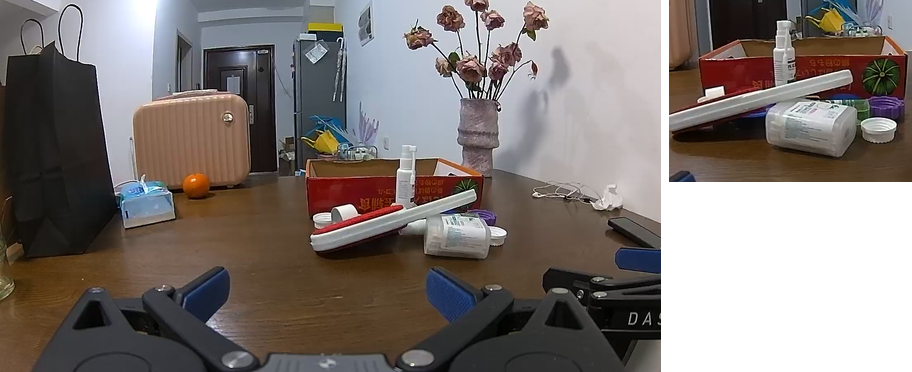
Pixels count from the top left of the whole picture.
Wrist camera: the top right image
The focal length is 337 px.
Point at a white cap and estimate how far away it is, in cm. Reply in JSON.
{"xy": [878, 130], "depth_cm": 36.5}
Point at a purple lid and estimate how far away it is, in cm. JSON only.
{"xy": [886, 106], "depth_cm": 41.3}
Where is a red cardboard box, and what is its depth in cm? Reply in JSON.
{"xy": [892, 66], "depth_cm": 48.8}
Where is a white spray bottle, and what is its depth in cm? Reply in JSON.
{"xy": [788, 55], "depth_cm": 43.2}
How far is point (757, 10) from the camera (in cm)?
493.2
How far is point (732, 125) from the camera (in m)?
0.436
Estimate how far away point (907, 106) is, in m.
0.472
